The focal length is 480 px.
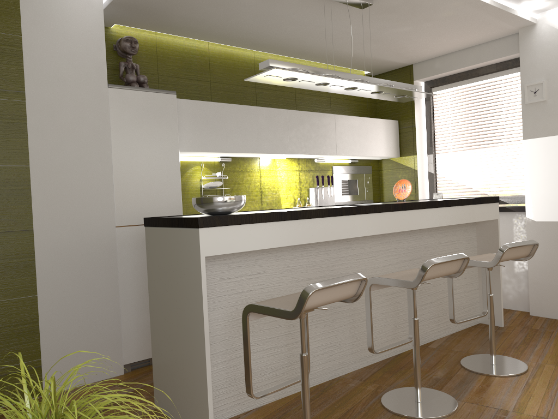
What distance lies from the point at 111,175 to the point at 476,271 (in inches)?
126

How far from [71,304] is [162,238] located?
3.49ft

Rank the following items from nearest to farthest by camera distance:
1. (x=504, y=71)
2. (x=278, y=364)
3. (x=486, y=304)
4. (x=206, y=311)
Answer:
1. (x=206, y=311)
2. (x=278, y=364)
3. (x=486, y=304)
4. (x=504, y=71)

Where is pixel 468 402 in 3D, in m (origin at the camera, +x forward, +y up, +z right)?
(2.74, -1.09, 1.07)

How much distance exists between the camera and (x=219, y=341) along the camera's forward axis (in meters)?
2.66

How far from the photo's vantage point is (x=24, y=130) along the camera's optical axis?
10.2 feet

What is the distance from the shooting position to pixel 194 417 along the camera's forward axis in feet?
8.19

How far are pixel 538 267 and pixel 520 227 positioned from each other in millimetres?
427

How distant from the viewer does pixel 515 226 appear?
471 centimetres

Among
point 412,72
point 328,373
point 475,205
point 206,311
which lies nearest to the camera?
point 206,311

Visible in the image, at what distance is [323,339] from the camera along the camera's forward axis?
315 centimetres

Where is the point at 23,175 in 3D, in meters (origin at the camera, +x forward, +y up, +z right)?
(3.09, 0.21, -1.64)

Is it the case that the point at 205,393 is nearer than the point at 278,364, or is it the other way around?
the point at 205,393

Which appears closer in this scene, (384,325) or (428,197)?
(384,325)

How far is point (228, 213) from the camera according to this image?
2.77m

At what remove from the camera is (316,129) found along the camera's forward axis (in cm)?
488

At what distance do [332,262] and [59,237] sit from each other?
183 cm

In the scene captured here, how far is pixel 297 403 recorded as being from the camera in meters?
2.83

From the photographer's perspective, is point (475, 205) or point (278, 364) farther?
point (475, 205)

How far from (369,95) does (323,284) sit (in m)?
2.27

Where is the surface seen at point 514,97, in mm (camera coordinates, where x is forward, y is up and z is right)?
(4848, 1118, 2364)

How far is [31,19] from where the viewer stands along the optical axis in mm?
3140

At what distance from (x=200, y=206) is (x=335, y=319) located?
1.23m
